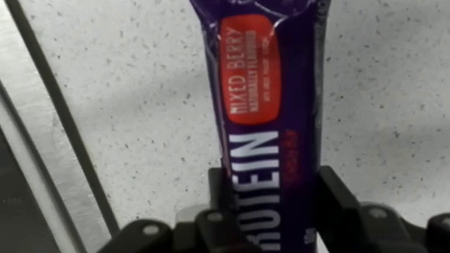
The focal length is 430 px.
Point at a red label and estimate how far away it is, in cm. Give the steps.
Pixel: (250, 58)
Edges: (247, 14), (253, 124)
Size in pixels = √((253 - 247)² + (124 - 14)²) = 110 px
True size ≈ 3.4 cm
Depth = focal length · true size / size in pixels = 430 · 3.4 / 110 = 13.3 cm
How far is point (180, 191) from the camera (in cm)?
28.4
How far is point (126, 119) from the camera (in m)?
0.267
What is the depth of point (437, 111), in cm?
24.8
